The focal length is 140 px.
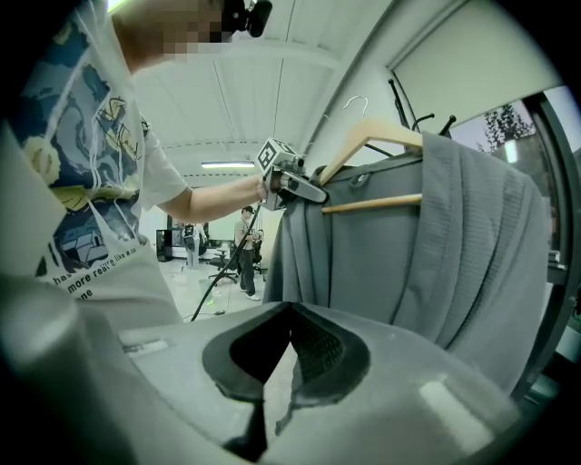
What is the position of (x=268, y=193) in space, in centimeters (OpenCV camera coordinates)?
(-5.7, -9.0, 32.0)

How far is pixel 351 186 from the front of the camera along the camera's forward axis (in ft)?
0.724

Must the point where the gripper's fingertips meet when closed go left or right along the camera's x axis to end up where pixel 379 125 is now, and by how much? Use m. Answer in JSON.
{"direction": "right", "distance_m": 0.141}

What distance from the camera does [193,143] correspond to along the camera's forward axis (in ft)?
7.398

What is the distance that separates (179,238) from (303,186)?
190.84 inches

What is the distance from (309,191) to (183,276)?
347.3 centimetres

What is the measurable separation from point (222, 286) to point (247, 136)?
114.45 inches

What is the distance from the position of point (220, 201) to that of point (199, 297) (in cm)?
228.2

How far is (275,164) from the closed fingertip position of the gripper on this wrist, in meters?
0.262

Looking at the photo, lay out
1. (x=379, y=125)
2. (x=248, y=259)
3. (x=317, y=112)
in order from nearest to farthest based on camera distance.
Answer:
(x=379, y=125) < (x=317, y=112) < (x=248, y=259)

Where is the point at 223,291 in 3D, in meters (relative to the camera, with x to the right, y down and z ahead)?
(-1.196, 1.069, 2.154)

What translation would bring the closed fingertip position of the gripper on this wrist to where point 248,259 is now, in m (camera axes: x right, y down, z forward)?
(-0.698, 0.402, 2.033)

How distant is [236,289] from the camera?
231.7cm

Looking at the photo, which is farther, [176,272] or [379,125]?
[176,272]

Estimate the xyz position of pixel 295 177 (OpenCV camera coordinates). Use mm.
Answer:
(7, -110, 269)

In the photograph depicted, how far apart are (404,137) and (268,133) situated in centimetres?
271.2

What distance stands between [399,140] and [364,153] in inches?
42.84

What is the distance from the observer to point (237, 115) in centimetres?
167.8

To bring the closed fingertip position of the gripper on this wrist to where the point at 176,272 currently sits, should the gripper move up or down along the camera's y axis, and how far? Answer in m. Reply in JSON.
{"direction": "down", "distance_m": 0.931}

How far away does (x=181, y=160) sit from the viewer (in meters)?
2.690

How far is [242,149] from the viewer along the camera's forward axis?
2481 millimetres

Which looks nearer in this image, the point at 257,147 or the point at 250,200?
the point at 250,200

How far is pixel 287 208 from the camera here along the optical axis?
331mm

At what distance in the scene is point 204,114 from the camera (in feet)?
5.027

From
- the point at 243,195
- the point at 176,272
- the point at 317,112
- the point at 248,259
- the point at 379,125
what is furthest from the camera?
the point at 176,272

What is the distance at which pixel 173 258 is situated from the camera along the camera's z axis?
11.487 feet

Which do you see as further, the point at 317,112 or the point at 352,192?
the point at 317,112
